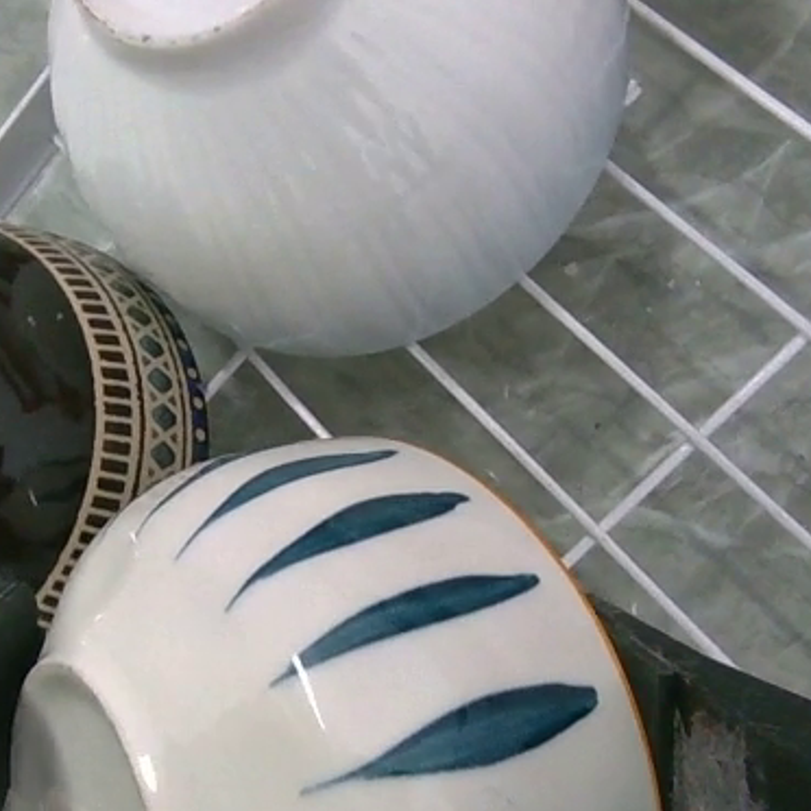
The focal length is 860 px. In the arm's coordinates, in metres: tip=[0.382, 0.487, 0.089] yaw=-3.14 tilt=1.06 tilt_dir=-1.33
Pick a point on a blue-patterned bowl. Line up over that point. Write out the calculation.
Blue-patterned bowl: at (339, 783)
Going straight down, the gripper lands at: (314, 600)
Error right in the image ~ 0.026 m
Error up in the image ~ -0.020 m
Image right, in the arm's axes = (cos(yaw), sin(yaw)) = (cos(-3.14), sin(-3.14)) = (-1.000, -0.002)
Image up, in the arm's axes = (-sin(yaw), cos(yaw)) = (0.002, -1.000)
Move = error right * image right + error up * image up = 0.026 * (-1.000, -0.002) + (-0.020) * (0.002, -1.000) = (-0.026, 0.020) m
New position = tip + move = (0.382, 0.487) + (-0.026, 0.020) = (0.356, 0.507) m
Distance to move = sqrt((-0.026)**2 + 0.020**2) = 0.033 m
Already lined up (within 0.02 m)? 0.033 >= 0.02, so no
